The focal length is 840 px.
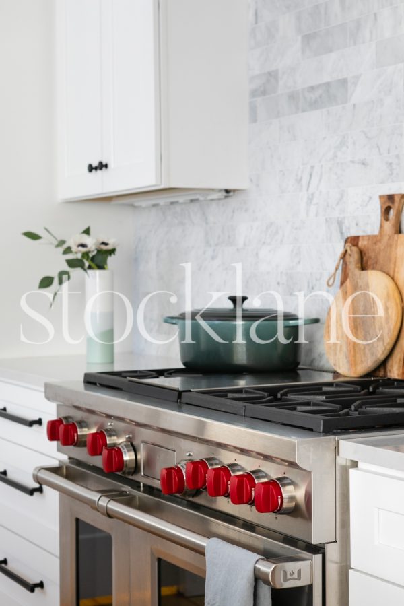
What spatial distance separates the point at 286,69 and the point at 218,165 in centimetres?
38

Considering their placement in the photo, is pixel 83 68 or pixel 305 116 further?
pixel 83 68

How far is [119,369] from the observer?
278 centimetres

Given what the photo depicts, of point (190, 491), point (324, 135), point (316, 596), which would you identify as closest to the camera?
point (316, 596)

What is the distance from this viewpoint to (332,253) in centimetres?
247

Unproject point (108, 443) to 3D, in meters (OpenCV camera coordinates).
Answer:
(-0.22, 0.34, 2.01)

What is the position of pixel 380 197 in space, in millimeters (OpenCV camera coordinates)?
(479, -282, 2240)

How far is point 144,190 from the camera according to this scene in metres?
2.81

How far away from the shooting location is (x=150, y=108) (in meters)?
2.71

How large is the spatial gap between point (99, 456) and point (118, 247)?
1536 millimetres

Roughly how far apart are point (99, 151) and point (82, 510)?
1.39 metres

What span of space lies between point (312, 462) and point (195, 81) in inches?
66.5

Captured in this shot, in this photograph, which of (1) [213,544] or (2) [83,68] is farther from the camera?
(2) [83,68]

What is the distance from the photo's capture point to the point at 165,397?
6.32ft

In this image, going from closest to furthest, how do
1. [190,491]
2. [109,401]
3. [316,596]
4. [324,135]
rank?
[316,596] < [190,491] < [109,401] < [324,135]

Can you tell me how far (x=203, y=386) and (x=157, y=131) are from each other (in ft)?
3.38

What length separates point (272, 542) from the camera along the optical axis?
1.48 m

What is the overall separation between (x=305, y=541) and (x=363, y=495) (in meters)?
0.14

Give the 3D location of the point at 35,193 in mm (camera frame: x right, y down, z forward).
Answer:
(-662, -435, 3322)

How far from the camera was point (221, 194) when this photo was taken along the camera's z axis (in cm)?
289

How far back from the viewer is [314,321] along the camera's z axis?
7.74 feet

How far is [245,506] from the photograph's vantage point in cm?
157
